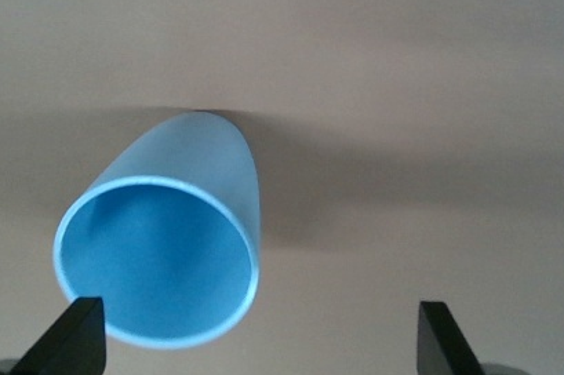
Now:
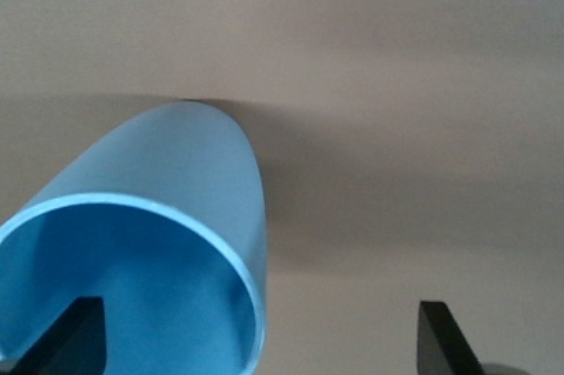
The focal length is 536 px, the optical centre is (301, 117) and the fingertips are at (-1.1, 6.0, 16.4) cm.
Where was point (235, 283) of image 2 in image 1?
[236, 240]
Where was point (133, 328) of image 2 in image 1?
[160, 280]
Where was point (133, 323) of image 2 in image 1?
[160, 276]
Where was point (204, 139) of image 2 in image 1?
[214, 140]
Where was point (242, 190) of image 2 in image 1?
[243, 177]
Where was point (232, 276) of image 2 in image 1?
[234, 234]
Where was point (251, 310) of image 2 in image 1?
[247, 261]
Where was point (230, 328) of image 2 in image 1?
[233, 275]
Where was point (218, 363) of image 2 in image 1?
[223, 301]
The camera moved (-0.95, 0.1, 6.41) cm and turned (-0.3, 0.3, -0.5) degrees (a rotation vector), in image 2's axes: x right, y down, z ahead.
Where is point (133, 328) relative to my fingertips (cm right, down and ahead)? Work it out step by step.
In image 1: (160, 280)
Lens distortion: small
With the camera's turn undone = (160, 280) rotated by (0.3, -0.3, 0.5) degrees = (156, 276)
Disparity in y = 276 - 328 = -52 px
Pixels from centre = 276 - 117 = 159 px
Depth = (focal length * move down - pixels from centre * move ahead) / disparity = (536 * 0.1 - 159 * 6.41) / (-52) = (53.6 - 1019.19) / (-52) = -965.59 / (-52) = 18.6 cm
Right of the camera = (x - centre x) * depth / focal length = (133 - 301) * 18.6 / 536 = -5.8 cm
Down from the camera = (y - centre y) * depth / focal length = (328 - 117) * 18.6 / 536 = 7.3 cm
Offset = (right, down, depth) - fingertips = (-5.8, 7.3, 18.6) - (-1.1, 6.0, 16.4) = (-4.7, 1.3, 2.2) cm
Would closing now pinch that exact spot? no
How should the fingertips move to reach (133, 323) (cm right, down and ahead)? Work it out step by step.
In image 1: (160, 276)
Lens distortion: small
With the camera's turn undone = (160, 276) rotated by (0.3, -0.3, 0.5) degrees = (156, 272)
Disparity in y = 272 - 323 = -51 px
Pixels from centre = 272 - 117 = 155 px
Depth = (focal length * move down - pixels from centre * move ahead) / disparity = (536 * 0.1 - 155 * 6.41) / (-51) = (53.6 - 993.55) / (-51) = -939.95 / (-51) = 18.4 cm
Right of the camera = (x - centre x) * depth / focal length = (133 - 301) * 18.4 / 536 = -5.8 cm
Down from the camera = (y - centre y) * depth / focal length = (323 - 117) * 18.4 / 536 = 7.1 cm
Offset = (right, down, depth) - fingertips = (-5.8, 7.1, 18.4) - (-1.1, 6.0, 16.4) = (-4.7, 1.1, 2.0) cm
Would closing now pinch that exact spot? no
